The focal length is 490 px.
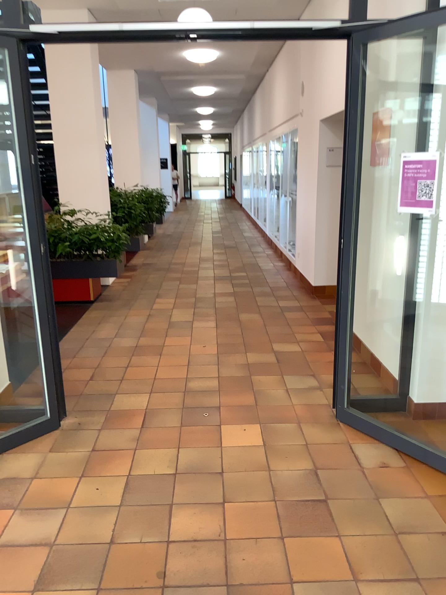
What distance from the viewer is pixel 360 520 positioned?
2.27 m

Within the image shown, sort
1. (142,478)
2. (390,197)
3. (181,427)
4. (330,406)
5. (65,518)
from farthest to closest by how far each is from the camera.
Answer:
(390,197), (330,406), (181,427), (142,478), (65,518)

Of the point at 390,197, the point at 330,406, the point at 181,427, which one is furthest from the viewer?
the point at 390,197

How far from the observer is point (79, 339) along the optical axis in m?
4.65

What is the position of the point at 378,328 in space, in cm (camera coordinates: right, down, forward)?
(126, 30, 399)

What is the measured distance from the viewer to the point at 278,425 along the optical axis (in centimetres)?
311

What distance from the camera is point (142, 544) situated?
2154 mm

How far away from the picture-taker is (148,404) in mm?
3398

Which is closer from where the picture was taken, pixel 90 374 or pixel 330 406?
pixel 330 406

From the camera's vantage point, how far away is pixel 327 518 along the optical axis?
7.50 feet

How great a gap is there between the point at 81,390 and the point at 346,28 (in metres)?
2.91

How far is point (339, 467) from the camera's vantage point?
267 centimetres

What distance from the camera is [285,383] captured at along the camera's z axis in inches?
146

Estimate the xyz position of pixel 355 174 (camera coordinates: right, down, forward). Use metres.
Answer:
(0.83, -0.72, 3.07)

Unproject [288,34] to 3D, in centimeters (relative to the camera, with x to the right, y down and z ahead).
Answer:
(37, -143, 276)

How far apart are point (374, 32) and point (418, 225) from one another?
1.08 m

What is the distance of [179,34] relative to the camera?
2729 mm

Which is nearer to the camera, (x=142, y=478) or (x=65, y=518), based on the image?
(x=65, y=518)

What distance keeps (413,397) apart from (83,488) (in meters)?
2.11

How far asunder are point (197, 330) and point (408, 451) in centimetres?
251

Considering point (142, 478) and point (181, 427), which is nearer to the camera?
point (142, 478)

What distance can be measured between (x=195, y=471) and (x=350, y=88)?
2298mm

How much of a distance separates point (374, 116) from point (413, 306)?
1593 mm
